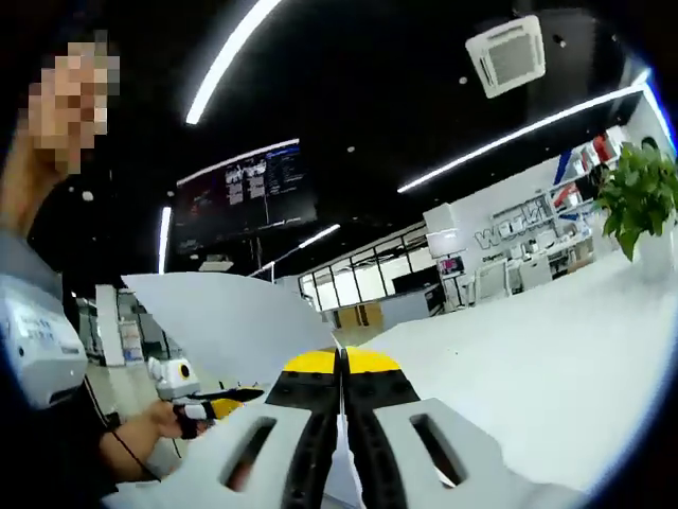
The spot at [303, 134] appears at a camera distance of seven feet.
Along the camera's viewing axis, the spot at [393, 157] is ten feet out.
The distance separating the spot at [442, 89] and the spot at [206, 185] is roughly eight feet.
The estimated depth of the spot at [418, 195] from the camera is fifteen feet.
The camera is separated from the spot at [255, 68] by four feet.
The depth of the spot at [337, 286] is twenty-one feet.
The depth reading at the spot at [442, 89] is six feet.
